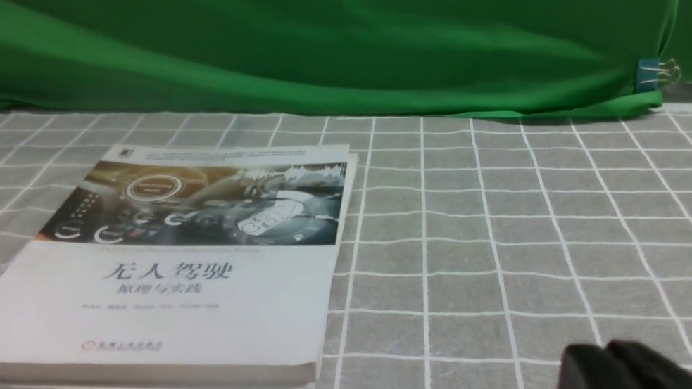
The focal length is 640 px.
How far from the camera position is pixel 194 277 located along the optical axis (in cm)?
35.9

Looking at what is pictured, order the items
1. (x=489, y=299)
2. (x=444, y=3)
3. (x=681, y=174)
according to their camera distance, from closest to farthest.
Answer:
(x=489, y=299)
(x=681, y=174)
(x=444, y=3)

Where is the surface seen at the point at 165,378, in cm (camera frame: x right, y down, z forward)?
(-8.5, 8.7, 30.2)

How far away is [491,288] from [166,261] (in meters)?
0.194

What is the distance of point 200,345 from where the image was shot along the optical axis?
1.022 ft

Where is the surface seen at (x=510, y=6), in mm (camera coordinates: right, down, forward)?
(146, -167, 573)

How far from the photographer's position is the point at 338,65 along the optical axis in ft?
2.028

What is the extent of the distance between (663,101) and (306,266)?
43.7cm

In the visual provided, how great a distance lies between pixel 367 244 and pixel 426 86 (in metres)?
0.240

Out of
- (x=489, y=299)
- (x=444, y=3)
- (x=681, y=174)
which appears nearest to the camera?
(x=489, y=299)

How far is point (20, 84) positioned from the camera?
2.148 ft

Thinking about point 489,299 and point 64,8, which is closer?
point 489,299

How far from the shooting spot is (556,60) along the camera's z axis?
59.1 cm

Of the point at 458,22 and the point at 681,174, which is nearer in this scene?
the point at 681,174

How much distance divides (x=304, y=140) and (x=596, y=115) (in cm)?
27.5

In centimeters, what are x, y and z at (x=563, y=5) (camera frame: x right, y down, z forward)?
(19.2, -16.7, 56.7)

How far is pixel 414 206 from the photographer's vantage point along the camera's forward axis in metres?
0.475

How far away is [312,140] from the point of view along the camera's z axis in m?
0.587

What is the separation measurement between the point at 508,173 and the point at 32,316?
1.153 feet

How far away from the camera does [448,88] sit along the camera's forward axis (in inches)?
24.30

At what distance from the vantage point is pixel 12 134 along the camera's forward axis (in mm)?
642

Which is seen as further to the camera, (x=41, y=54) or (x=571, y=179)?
(x=41, y=54)

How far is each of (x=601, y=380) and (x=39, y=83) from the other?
66.8 cm
